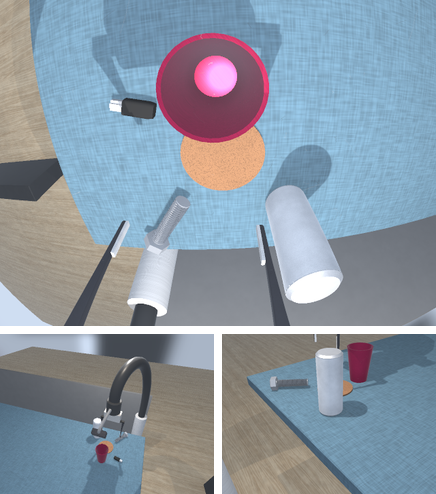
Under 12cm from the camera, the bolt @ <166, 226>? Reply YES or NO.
NO
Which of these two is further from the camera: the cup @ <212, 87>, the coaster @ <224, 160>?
the coaster
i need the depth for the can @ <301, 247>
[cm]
17.5cm
